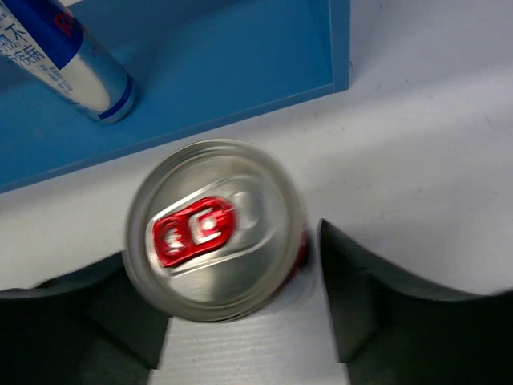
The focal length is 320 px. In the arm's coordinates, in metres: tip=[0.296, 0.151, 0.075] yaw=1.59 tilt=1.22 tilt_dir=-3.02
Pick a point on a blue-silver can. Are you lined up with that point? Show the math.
Blue-silver can: pixel (43, 39)
Where the gripper would land if lowered straight down: (251, 230)
Error right in the image ≈ -0.128 m
Error up in the image ≈ 0.118 m
Image right, in the arm's axes = (cos(yaw), sin(yaw)) = (cos(1.59), sin(1.59)) = (-0.019, 1.000)
Image up, in the arm's axes = (-sin(yaw), cos(yaw)) = (-1.000, -0.019)
Move = error right · image right + error up · image up = -0.128 · (-0.019, 1.000) + 0.118 · (-1.000, -0.019) = (-0.116, -0.130) m
Target = tip + move = (0.296, 0.151) + (-0.116, -0.130) = (0.180, 0.021) m
Length of the move = √((-0.116)² + (-0.130)²) = 0.174 m
Lined up (within 0.02 m)? 0.174 ≥ 0.02, so no
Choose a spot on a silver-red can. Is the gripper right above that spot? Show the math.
Silver-red can: pixel (218, 237)
Where the gripper would land if lowered straight down: (251, 230)
Error right in the image ≈ 0.010 m, ignoring height (the point only appears left of the landing spot because of the viewpoint)
Error up in the image ≈ -0.015 m
Image right, in the arm's axes = (cos(yaw), sin(yaw)) = (cos(1.59), sin(1.59)) = (-0.019, 1.000)
Image up, in the arm's axes = (-sin(yaw), cos(yaw)) = (-1.000, -0.019)
Move = error right · image right + error up · image up = 0.010 · (-0.019, 1.000) + (-0.015) · (-1.000, -0.019) = (0.015, 0.010) m
Target = tip + move = (0.296, 0.151) + (0.015, 0.010) = (0.311, 0.161) m
Length of the move = √(0.015² + 0.010²) = 0.018 m
Lined up (within 0.02 m)? 0.018 < 0.02, so yes
